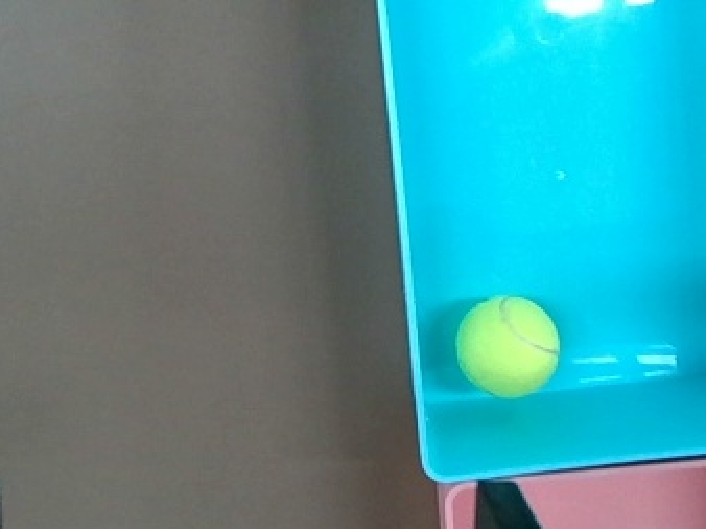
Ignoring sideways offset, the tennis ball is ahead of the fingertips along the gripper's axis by 33.8 centimetres.
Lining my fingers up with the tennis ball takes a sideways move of 14.7 centimetres to the right.
